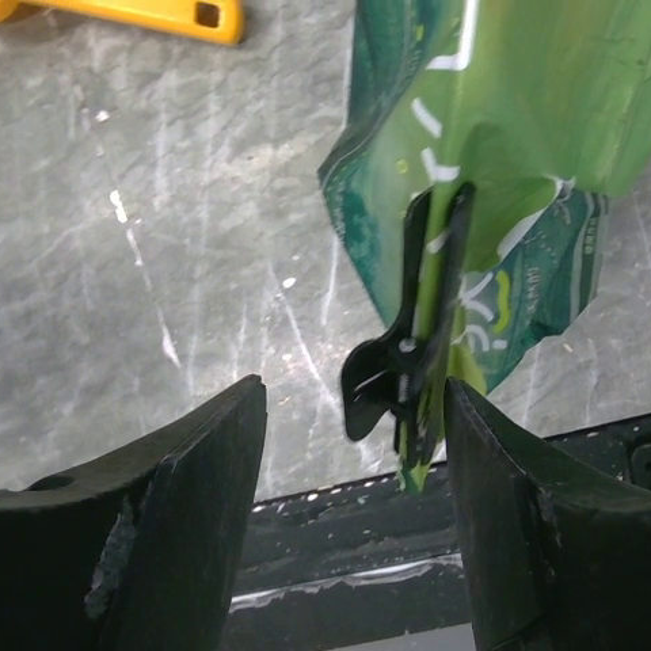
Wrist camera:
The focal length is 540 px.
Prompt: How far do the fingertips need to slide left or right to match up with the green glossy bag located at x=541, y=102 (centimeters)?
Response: Around 4.5 centimeters right.

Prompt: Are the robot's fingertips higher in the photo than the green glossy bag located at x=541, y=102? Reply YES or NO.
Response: NO.

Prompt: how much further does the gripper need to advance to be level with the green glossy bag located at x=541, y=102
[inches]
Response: Approximately 1.6 inches.

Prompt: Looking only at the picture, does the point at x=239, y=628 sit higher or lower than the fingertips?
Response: In the picture, the point at x=239, y=628 appears lower than the fingertips.

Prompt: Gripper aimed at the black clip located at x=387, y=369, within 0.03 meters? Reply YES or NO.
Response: YES

